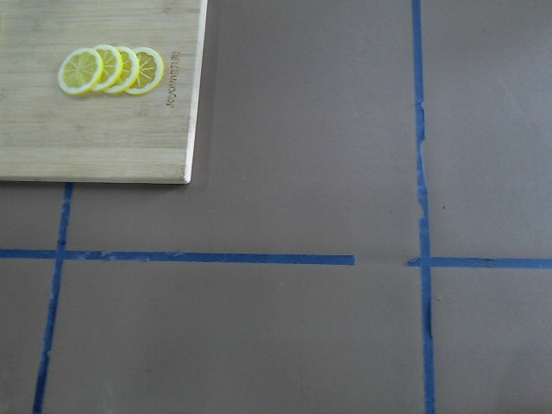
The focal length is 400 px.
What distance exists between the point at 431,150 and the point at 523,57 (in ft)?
0.510

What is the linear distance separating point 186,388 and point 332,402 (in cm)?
14.7

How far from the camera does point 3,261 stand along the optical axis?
1.471 feet

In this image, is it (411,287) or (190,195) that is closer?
(411,287)

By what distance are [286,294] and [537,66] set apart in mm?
379

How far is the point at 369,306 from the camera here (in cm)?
40.9

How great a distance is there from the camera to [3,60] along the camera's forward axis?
1.589 ft

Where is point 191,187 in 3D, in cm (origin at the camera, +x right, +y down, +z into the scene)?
(-9.7, -2.0, 45.0)

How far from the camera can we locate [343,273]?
0.418 m

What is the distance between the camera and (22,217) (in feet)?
1.501

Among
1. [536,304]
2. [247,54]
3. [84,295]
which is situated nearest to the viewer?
[536,304]

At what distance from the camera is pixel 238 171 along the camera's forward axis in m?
0.450

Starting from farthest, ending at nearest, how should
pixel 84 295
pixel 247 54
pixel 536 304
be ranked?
pixel 247 54 → pixel 84 295 → pixel 536 304

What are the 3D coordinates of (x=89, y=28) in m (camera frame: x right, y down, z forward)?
(-0.229, -0.217, 0.484)

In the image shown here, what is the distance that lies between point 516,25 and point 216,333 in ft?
1.590

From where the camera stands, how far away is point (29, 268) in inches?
17.49

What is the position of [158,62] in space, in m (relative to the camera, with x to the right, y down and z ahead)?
(-0.138, -0.166, 0.463)

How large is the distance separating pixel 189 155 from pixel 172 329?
187 millimetres

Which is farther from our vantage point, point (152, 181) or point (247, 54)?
point (247, 54)

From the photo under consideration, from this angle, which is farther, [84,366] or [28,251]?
[28,251]

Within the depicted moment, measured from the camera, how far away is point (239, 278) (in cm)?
42.5

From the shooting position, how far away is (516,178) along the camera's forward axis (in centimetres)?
42.4

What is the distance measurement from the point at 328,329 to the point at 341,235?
3.86 inches
